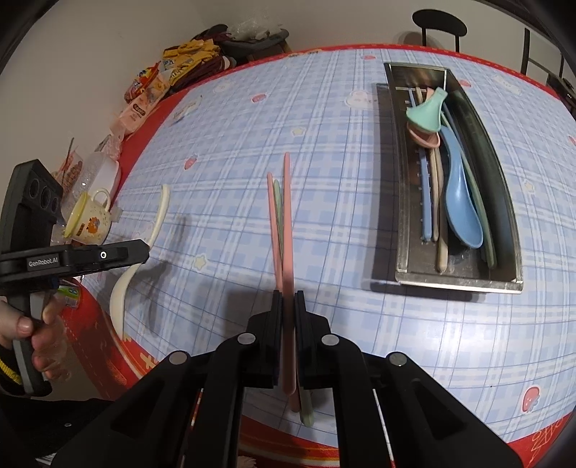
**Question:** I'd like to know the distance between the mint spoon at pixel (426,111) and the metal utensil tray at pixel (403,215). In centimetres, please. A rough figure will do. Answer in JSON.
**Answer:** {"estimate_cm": 14}

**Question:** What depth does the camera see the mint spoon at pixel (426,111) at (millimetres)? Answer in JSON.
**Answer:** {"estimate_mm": 164}

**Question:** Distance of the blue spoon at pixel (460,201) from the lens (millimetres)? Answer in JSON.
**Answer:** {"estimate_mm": 136}

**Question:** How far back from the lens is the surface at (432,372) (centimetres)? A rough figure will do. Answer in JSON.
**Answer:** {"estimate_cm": 11}

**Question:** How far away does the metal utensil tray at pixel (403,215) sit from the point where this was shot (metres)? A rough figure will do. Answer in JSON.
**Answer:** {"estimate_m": 0.13}

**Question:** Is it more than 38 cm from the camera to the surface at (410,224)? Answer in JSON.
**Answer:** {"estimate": false}

